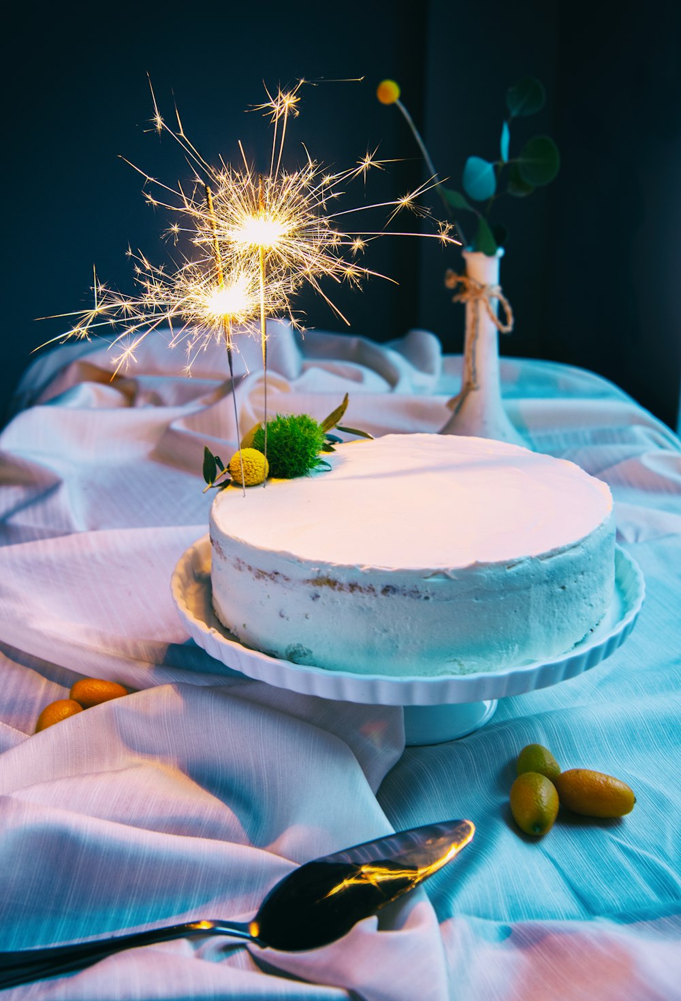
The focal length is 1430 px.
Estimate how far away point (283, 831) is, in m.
0.758
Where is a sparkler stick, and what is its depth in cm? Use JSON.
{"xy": [227, 322], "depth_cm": 83.1}
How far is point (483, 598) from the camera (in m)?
0.769
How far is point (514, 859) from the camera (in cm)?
74.5
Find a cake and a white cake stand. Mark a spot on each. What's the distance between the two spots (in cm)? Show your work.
Cake: at (417, 558), depth ~ 77.0 cm
White cake stand: at (416, 696), depth ~ 75.6 cm
Difference across the image ~ 7.3 cm
Depth difference = 77.0 - 75.6 = 1.4 cm
Total distance = sqrt(difference across the image**2 + depth difference**2) = sqrt(7.3**2 + 1.4**2) = 7.4 cm
